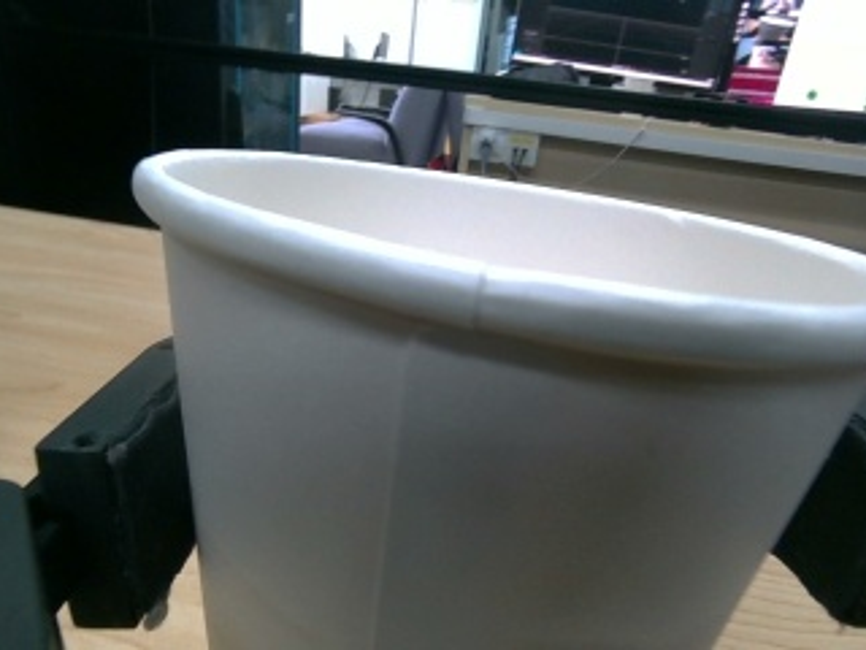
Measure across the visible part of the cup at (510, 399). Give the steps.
Physical size ≈ 6.6 cm
Edge pixels: (182, 399), (859, 399)
Size in pixels = 859 − 182 = 677 px
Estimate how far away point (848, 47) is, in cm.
158.3
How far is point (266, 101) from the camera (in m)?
1.718
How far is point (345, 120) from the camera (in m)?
3.367
